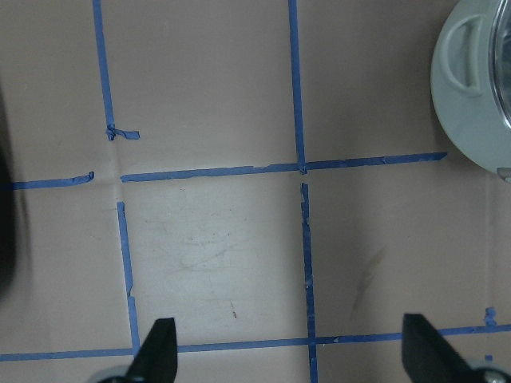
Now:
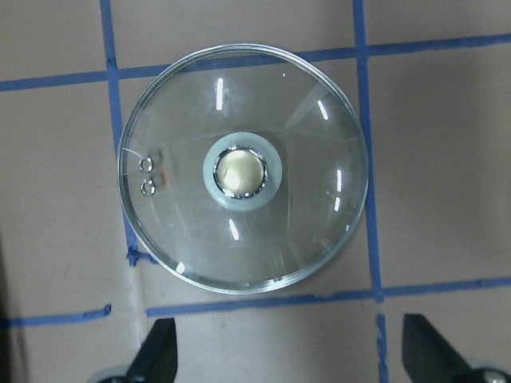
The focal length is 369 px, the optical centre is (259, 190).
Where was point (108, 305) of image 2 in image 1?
[92, 171]
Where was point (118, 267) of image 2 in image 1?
[99, 141]
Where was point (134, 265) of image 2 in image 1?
[112, 139]
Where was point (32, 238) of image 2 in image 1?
[32, 117]
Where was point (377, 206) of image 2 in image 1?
[303, 96]
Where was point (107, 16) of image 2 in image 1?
out of view
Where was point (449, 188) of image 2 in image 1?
[359, 83]
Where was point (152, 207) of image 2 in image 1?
[126, 93]
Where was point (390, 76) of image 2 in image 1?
out of view
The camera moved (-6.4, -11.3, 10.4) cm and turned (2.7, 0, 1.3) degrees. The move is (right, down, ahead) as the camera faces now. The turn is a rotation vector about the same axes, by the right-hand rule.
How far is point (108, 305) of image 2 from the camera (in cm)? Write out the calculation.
Match in image 1: (92, 171)
Lens distortion: small
Corrected for the turn = (92, 171) rotated by (-2.7, 0, -1.3) degrees = (92, 192)
Disparity in y = 192 - 305 = -113 px
Pixels from centre = 192 - 190 = 2 px
Depth = (focal length · move down - pixels from centre · move ahead) / disparity = (369 · (-11.3) - 2 · 10.4) / (-113) = (-4169.7 - 20.8) / (-113) = -4190.5 / (-113) = 37.1 cm
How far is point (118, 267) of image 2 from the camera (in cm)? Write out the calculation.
Match in image 1: (99, 141)
Lens distortion: small
Corrected for the turn = (99, 141) rotated by (-2.7, 0, -1.3) degrees = (99, 162)
Disparity in y = 162 - 267 = -105 px
Pixels from centre = 162 - 190 = -28 px
Depth = (focal length · move down - pixels from centre · move ahead) / disparity = (369 · (-11.3) - (-28) · 10.4) / (-105) = (-4169.7 - (-291.2)) / (-105) = -3878.5 / (-105) = 36.9 cm
